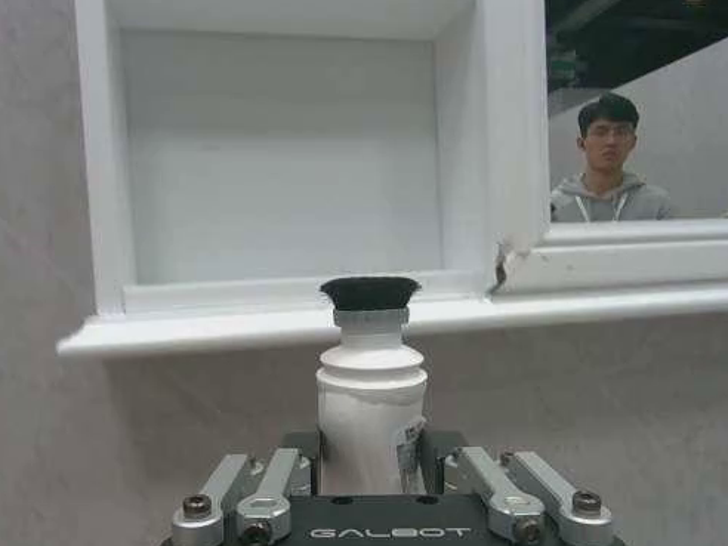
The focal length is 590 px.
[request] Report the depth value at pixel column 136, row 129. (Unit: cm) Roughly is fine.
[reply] About 47 cm
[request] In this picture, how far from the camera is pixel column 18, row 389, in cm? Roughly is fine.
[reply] About 45 cm
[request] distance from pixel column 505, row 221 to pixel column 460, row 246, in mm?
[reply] About 67 mm
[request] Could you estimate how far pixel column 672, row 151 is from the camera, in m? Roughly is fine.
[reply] About 0.57 m
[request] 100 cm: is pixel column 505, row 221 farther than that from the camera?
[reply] No
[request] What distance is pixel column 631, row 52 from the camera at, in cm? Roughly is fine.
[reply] About 58 cm
